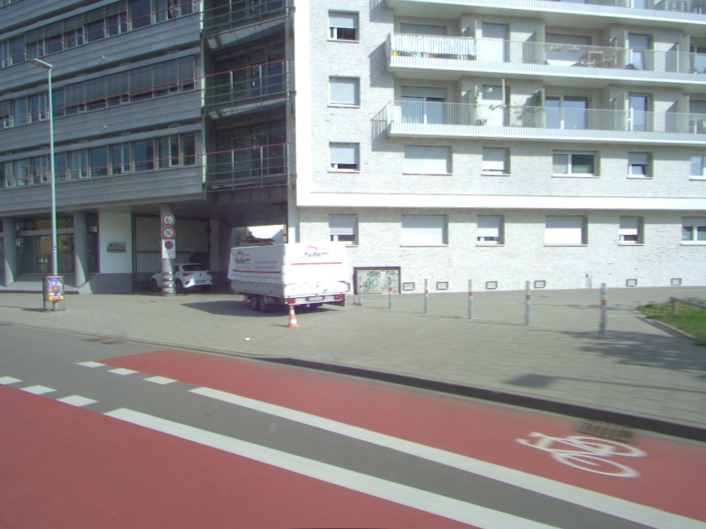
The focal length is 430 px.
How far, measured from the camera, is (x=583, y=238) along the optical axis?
2191 centimetres

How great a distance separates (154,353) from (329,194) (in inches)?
479

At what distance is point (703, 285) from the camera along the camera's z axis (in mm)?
22859

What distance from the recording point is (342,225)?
1980cm

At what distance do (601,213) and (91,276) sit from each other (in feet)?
87.2

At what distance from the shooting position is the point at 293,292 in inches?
483

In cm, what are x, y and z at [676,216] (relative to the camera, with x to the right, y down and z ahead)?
(1633, -232, 2261)

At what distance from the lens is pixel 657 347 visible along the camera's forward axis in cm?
729

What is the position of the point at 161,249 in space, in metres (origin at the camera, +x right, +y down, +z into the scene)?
(-11.48, -0.84, 25.46)

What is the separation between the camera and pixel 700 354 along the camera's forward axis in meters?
6.75

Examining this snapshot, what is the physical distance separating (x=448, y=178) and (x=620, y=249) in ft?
31.5

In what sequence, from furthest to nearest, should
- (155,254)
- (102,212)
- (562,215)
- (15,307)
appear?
(155,254) > (102,212) > (562,215) > (15,307)

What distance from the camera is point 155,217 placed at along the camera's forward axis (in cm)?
2520

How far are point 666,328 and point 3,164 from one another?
31.8 m

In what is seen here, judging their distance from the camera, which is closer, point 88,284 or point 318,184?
point 318,184

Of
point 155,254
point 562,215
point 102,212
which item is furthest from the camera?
point 155,254

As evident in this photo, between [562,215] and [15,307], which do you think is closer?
[15,307]

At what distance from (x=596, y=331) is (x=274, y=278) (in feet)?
26.8

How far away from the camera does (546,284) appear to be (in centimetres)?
2132

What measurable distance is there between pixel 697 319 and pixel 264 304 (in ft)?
37.8

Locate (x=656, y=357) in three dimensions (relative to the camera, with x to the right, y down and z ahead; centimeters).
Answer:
(449, 133, 657)

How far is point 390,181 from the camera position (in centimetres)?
1948

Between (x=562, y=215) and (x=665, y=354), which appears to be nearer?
(x=665, y=354)
